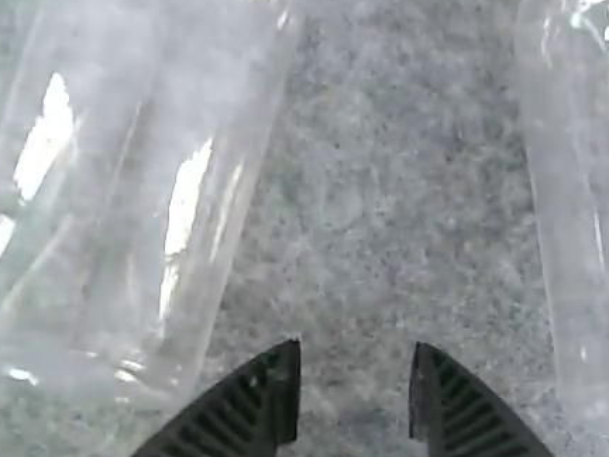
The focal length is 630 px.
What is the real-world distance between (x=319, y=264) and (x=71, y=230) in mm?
50

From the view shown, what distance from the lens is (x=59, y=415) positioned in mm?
129

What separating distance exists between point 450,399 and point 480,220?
47mm

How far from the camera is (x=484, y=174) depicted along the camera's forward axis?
5.58 inches

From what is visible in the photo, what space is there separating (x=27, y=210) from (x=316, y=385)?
0.067 meters

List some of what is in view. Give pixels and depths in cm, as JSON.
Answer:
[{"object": "bottles", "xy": [124, 162], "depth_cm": 13.4}]

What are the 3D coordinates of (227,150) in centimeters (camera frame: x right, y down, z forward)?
(-1.6, -1.6, 13.7)

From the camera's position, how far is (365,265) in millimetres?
137

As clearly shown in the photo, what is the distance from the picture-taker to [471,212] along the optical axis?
0.141 meters

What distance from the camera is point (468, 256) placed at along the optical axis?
140 mm

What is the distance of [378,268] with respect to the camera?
138mm

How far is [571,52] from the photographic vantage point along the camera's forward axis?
0.147m

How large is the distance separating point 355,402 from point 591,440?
0.057 metres

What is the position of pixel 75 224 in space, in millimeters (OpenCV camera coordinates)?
(-45, -1, 132)

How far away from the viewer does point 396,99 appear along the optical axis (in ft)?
0.463
